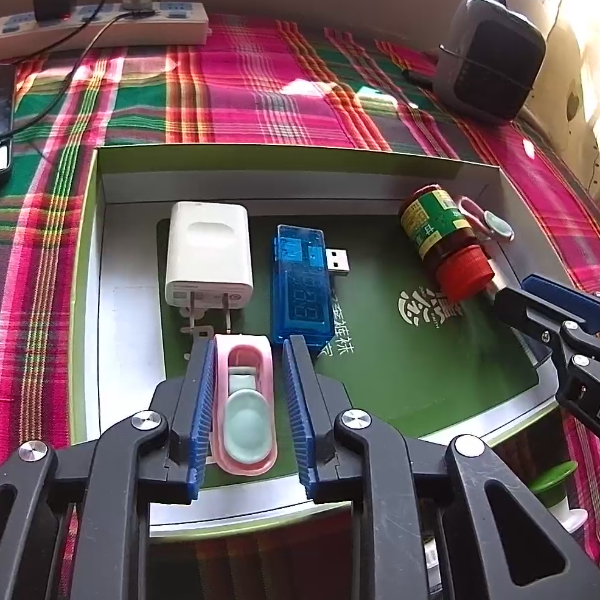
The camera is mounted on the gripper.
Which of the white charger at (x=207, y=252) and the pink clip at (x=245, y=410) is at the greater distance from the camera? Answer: The white charger.
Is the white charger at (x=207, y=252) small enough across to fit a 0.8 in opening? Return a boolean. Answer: False
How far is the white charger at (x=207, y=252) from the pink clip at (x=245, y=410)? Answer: Roughly 61 mm.
